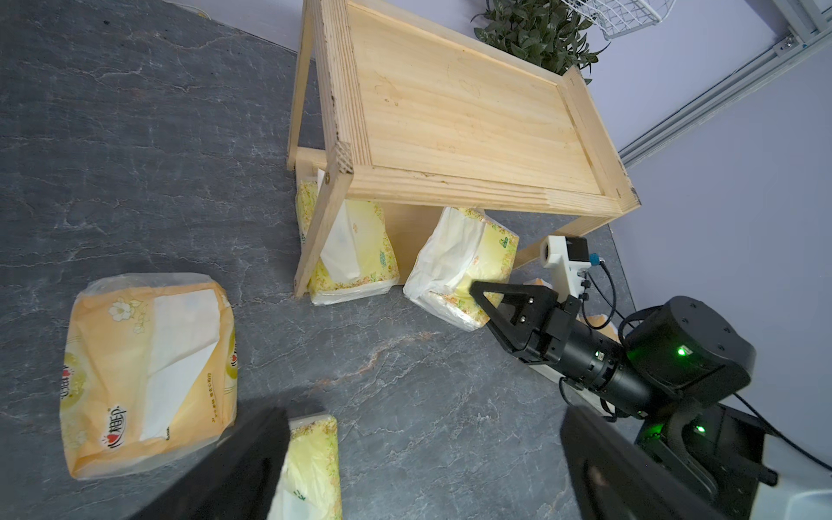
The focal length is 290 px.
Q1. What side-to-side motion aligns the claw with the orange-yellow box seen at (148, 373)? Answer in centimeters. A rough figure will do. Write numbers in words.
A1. left twenty-two centimetres

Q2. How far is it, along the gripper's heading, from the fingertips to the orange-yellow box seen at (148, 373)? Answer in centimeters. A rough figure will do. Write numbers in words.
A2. eleven centimetres

